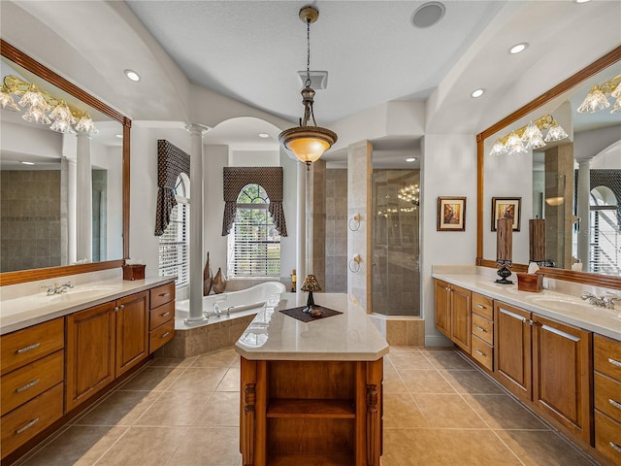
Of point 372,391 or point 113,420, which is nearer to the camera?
point 372,391

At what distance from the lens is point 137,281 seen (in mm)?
2787

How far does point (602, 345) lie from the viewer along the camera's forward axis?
1480 millimetres

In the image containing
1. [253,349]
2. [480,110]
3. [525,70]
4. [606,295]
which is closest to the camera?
[253,349]

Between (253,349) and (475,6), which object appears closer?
(253,349)

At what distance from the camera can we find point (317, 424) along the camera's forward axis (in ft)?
4.80

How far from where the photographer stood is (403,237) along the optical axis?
470 centimetres

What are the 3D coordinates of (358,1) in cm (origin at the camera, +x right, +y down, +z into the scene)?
(34, -162, 192)

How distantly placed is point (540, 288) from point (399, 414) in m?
1.64

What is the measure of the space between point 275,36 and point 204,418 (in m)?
3.08

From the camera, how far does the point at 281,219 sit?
16.9ft

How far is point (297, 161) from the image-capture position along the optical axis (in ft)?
15.7

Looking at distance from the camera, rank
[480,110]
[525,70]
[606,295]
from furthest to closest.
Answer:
[480,110] → [525,70] → [606,295]

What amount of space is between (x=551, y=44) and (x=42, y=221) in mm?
4331

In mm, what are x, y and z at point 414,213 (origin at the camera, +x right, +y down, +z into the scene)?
(1769, -337, 4637)

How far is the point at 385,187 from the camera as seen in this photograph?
4.76 metres

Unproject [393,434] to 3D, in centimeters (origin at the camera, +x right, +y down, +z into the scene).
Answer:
(58, 142, 193)

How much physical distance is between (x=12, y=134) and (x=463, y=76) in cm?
371

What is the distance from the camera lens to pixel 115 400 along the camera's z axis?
7.64ft

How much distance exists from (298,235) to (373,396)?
10.0ft

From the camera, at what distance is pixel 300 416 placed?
4.31 feet

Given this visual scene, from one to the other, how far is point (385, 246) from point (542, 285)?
2.43 m

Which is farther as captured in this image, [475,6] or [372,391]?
[475,6]
